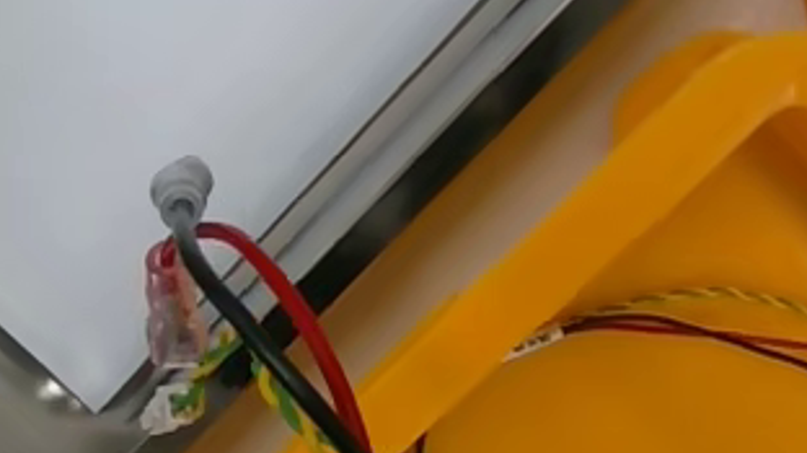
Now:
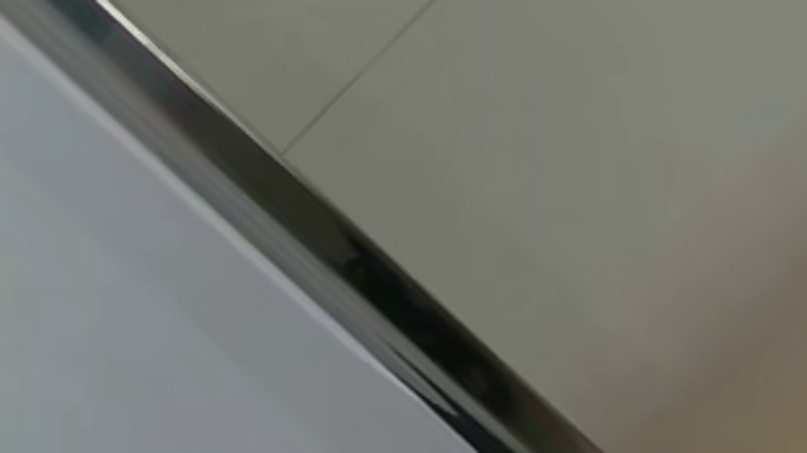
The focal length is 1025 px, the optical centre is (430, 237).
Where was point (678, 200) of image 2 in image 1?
out of view
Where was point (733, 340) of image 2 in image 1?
out of view
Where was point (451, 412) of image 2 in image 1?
out of view
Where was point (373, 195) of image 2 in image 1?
out of view
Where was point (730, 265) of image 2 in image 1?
out of view
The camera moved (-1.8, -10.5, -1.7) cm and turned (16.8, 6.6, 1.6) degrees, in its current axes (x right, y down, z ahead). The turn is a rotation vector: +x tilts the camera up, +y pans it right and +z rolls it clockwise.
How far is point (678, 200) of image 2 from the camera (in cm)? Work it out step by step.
Match in image 1: out of view, so can't triangulate
Depth by eye ~ 28.5 cm
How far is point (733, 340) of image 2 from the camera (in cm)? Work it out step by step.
Match in image 1: out of view, so can't triangulate
Depth by eye ~ 28.7 cm
